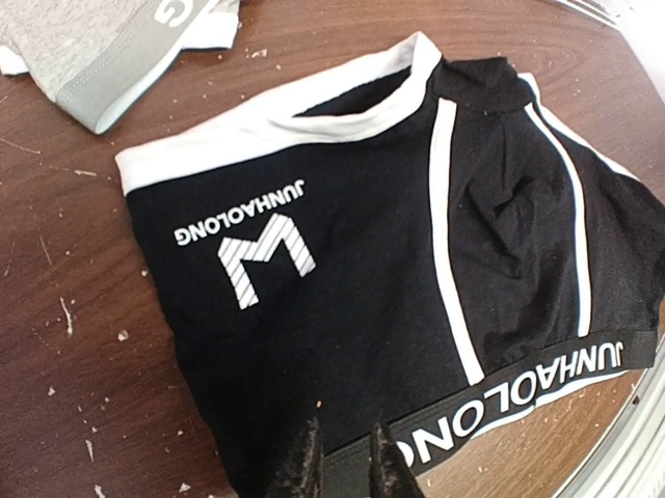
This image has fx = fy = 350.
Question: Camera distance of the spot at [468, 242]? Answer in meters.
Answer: Roughly 0.164 meters.

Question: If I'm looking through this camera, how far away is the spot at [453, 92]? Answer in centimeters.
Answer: The camera is 18.2 centimeters from the spot at [453, 92].

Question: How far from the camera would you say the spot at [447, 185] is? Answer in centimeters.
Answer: The spot at [447, 185] sits about 16.4 centimeters away.

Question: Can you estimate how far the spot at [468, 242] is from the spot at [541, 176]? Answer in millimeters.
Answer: It's about 81 millimeters.

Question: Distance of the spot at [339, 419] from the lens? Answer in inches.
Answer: I'd say 5.0 inches.

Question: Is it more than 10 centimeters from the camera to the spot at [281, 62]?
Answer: Yes.

